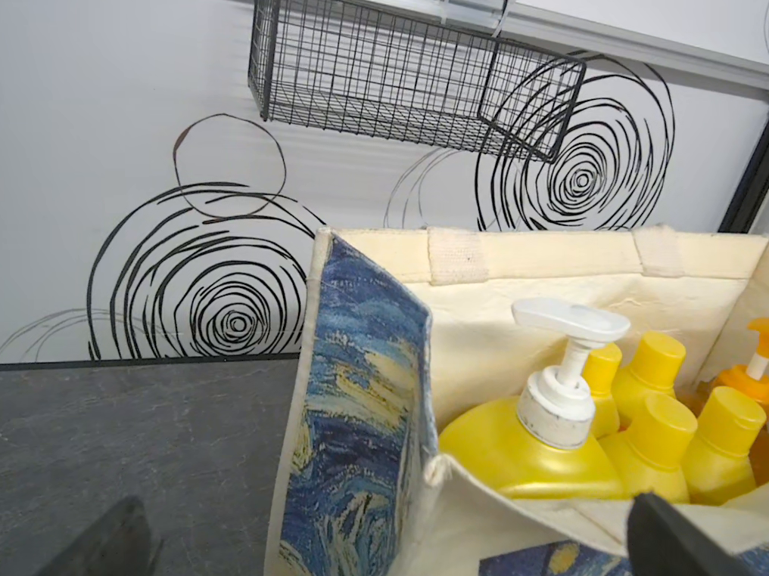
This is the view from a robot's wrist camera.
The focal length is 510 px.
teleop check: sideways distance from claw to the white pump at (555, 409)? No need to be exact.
right by 8 centimeters

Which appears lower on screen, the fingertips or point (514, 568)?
point (514, 568)

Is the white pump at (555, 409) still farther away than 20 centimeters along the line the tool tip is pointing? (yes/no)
no

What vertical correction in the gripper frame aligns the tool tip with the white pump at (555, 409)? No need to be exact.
down by 10 centimeters

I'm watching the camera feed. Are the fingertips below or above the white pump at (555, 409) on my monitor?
below

